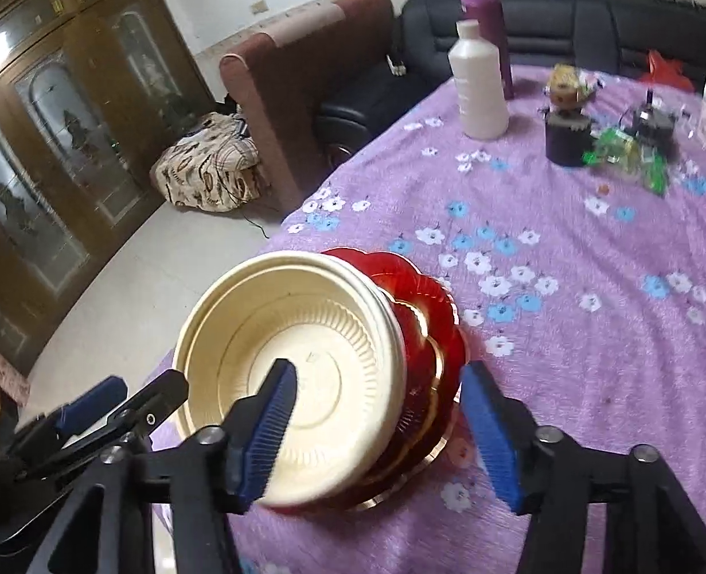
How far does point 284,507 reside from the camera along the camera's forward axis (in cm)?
15.9

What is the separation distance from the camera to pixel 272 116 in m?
1.253

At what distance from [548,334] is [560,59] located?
138.9 cm

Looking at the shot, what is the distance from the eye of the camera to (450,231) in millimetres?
340

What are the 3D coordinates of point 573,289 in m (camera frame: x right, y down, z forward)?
(0.183, 0.004, 0.254)

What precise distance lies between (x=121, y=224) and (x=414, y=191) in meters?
3.070

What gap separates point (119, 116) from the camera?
2262mm

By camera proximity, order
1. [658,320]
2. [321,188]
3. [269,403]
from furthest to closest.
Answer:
1. [321,188]
2. [658,320]
3. [269,403]

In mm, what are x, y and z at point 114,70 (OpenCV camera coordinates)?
(-2055, -1768, 2041)

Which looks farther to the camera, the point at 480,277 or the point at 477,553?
the point at 480,277

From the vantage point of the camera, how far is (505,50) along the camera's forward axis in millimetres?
431

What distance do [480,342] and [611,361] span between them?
10.6 cm

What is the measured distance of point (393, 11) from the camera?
1.480 metres

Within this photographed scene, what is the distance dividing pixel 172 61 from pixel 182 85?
0.274m

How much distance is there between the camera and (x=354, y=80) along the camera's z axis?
1424mm

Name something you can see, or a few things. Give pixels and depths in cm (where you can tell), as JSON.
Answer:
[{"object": "purple flask", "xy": [482, 17]}, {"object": "purple flowered tablecloth", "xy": [625, 338], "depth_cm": 21.0}, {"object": "white plastic bottle", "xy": [476, 80], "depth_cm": 37.0}]

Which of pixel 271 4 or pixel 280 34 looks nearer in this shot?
pixel 280 34

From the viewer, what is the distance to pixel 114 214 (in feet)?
8.267
